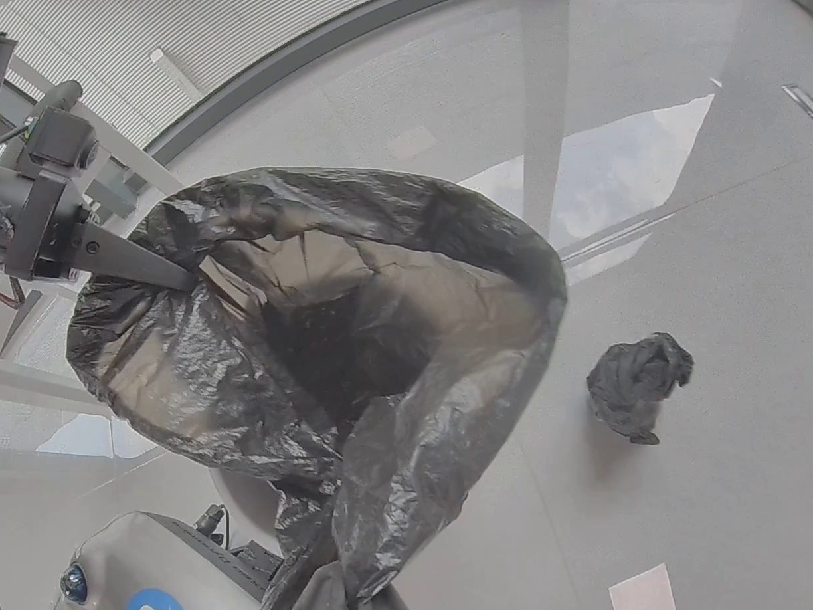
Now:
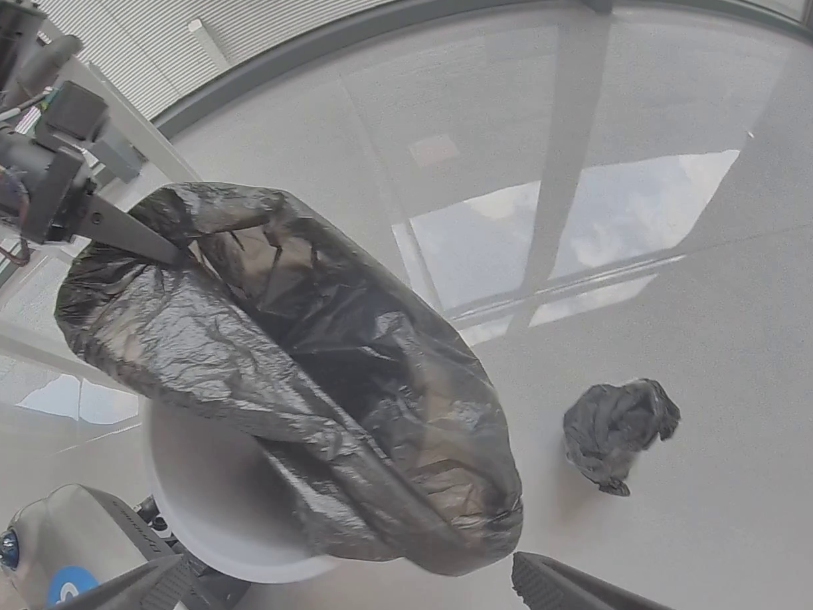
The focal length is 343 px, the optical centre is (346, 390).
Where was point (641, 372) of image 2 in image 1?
[651, 328]
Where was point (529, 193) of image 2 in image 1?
[512, 170]
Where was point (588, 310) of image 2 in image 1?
[591, 276]
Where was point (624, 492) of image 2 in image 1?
[654, 440]
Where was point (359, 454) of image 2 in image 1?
moved
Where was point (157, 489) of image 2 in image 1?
[226, 501]
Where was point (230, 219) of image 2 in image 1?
moved
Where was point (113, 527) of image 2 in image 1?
[181, 545]
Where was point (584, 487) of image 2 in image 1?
[616, 442]
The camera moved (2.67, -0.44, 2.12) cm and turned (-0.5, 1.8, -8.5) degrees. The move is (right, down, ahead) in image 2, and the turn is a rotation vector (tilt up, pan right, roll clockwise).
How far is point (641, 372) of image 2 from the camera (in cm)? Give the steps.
In image 1: (651, 328)
Lens distortion: too large to triangulate
Depth by eye ≈ 34.0 cm
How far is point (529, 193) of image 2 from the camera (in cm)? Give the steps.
In image 1: (512, 170)
Lens distortion: too large to triangulate
Depth by eye ≈ 44.4 cm
